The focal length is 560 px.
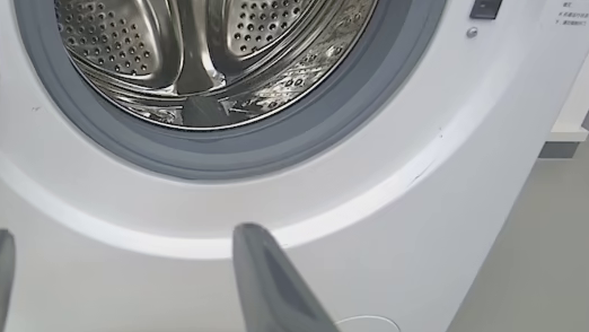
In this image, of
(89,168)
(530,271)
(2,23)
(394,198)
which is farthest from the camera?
(530,271)

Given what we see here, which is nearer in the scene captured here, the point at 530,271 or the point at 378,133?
the point at 378,133

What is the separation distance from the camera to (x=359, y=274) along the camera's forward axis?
61.5 cm

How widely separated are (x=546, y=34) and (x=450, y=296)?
29.8 cm

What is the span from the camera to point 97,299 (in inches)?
21.27

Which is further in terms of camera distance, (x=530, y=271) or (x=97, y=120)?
(x=530, y=271)

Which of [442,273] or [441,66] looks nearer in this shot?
[441,66]

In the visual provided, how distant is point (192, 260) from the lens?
0.543 meters

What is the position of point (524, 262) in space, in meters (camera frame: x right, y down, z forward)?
(0.386, 0.170, 1.066)

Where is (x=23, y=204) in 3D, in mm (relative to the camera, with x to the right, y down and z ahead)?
(-240, 34, 458)

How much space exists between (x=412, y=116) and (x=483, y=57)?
0.243ft

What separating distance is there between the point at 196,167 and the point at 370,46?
0.185 m

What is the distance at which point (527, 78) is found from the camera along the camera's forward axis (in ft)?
1.753

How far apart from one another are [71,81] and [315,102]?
0.224 metres

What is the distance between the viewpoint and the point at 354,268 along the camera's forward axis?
0.608 meters

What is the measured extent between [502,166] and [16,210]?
0.456m

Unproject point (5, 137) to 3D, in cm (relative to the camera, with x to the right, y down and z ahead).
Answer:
(-24.7, -2.7, 44.0)

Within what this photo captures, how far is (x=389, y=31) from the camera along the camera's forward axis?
0.511 meters

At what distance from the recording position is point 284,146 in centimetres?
52.8

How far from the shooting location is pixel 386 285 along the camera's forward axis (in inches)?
24.96

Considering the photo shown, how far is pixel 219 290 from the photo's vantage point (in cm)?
57.4

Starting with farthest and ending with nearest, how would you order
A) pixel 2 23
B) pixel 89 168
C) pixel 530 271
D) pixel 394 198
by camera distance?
pixel 530 271, pixel 394 198, pixel 89 168, pixel 2 23

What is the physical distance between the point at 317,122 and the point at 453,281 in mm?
259
